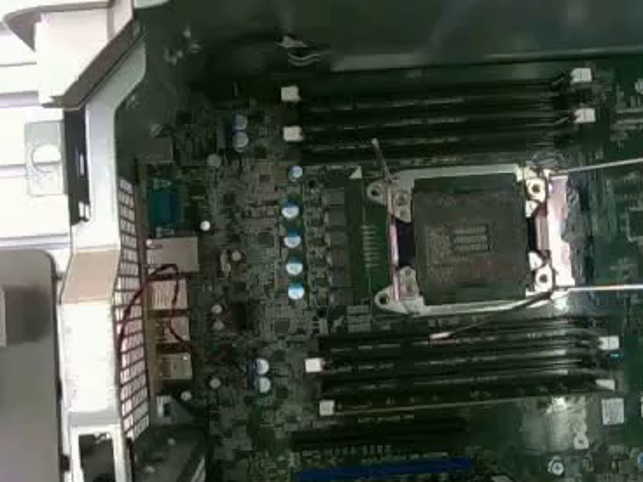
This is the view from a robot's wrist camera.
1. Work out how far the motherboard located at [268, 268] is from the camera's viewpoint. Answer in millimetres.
356 mm
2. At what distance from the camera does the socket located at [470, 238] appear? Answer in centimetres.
36 cm
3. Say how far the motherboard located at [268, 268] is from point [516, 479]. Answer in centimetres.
16 cm
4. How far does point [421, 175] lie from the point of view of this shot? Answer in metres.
0.36 m
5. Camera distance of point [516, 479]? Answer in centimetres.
32 cm
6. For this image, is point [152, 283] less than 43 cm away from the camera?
Yep
